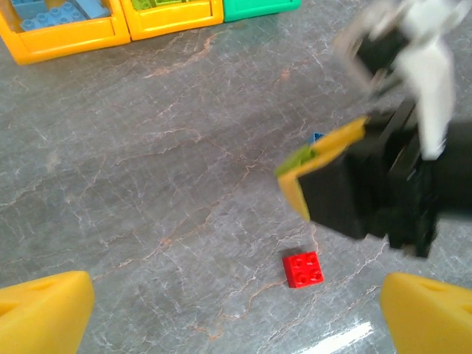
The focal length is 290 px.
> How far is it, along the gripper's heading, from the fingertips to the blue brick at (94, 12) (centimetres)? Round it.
30
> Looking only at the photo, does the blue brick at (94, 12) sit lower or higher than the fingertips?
higher
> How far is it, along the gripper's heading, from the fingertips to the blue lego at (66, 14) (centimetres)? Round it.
31
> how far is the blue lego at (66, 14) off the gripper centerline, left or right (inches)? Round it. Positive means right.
-8
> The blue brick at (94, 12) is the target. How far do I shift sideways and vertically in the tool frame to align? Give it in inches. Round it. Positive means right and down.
-6, -4
